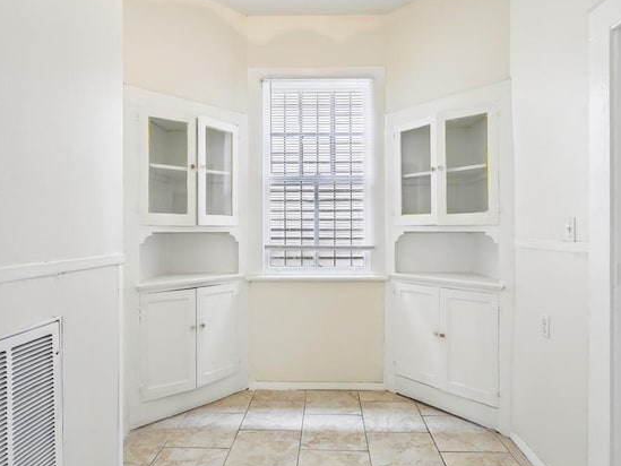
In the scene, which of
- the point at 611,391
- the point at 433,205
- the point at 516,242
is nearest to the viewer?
the point at 611,391

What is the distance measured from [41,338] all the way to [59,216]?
1.34 feet

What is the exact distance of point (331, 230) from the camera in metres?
3.49

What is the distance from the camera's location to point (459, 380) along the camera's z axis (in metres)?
2.81

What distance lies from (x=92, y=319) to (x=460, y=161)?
2428mm

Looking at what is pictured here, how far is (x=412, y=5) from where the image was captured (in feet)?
10.4

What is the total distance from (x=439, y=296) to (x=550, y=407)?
97 centimetres

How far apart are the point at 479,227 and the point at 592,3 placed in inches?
55.3

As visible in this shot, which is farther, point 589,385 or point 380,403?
point 380,403

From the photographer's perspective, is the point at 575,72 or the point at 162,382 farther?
the point at 162,382

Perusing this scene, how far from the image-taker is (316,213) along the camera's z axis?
11.5 feet

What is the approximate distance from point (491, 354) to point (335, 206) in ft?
5.26

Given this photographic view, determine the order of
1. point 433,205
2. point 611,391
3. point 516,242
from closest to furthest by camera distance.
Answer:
1. point 611,391
2. point 516,242
3. point 433,205

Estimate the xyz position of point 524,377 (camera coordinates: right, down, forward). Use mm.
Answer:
(1227, 827, 2395)

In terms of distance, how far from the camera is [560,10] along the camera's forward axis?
1.99 m

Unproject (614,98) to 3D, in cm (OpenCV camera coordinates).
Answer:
(119, -52, 161)

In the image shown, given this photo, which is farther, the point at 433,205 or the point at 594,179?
the point at 433,205

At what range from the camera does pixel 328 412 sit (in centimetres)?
292

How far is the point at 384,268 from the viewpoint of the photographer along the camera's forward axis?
3356 millimetres

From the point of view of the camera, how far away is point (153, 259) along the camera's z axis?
10.5 ft

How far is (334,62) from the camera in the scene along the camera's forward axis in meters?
3.39

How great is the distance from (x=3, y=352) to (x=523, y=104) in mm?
2665

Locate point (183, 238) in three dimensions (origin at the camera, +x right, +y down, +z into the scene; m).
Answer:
(-1.02, 0.04, 3.42)
